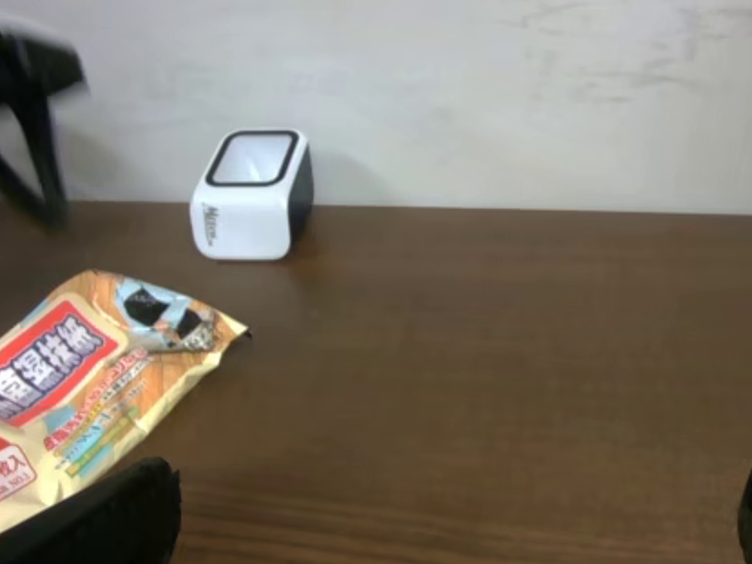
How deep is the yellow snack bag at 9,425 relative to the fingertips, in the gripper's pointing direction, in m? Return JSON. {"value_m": 0.162}
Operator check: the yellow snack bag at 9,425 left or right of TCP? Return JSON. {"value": "left"}
